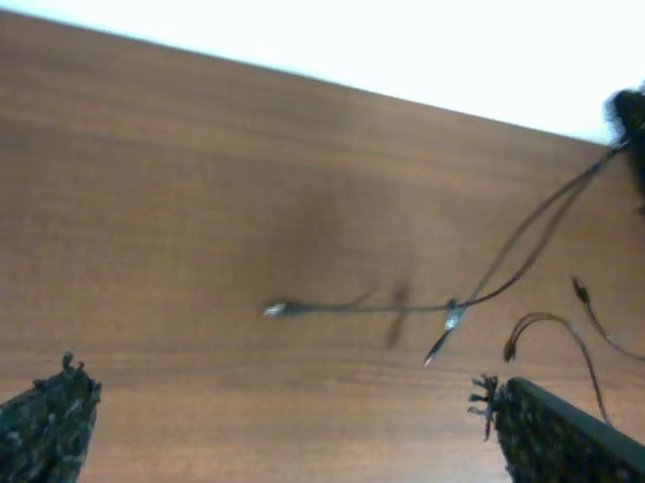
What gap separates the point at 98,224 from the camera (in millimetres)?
450

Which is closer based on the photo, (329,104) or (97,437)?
(97,437)

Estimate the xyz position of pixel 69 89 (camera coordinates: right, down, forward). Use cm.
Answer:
(-29.4, -17.7, 49.3)

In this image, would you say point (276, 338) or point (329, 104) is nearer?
point (276, 338)

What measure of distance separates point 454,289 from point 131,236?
1.310ft

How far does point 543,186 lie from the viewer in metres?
0.713

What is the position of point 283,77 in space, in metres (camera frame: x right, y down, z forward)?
(-0.055, -0.230, 0.610)

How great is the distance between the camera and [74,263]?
0.428m

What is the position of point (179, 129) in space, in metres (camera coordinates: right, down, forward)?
(-0.173, -0.135, 0.523)

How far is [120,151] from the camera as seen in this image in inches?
19.17

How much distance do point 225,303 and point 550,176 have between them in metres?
0.569

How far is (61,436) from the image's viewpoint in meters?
0.079

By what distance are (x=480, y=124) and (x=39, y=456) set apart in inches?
29.35

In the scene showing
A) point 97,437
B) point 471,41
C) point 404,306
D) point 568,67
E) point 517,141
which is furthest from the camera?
point 517,141

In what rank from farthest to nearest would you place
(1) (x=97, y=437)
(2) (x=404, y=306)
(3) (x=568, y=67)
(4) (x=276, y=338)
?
(3) (x=568, y=67) → (2) (x=404, y=306) → (4) (x=276, y=338) → (1) (x=97, y=437)

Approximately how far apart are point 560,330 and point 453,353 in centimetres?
18.5

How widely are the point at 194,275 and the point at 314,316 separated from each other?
14.0cm

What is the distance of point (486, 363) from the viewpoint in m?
0.552

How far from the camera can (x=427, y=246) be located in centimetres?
58.8

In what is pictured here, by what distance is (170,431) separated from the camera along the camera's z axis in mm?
403

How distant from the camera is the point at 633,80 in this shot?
66.0 cm

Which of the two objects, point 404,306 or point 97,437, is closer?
point 97,437

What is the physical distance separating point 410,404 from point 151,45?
546 millimetres
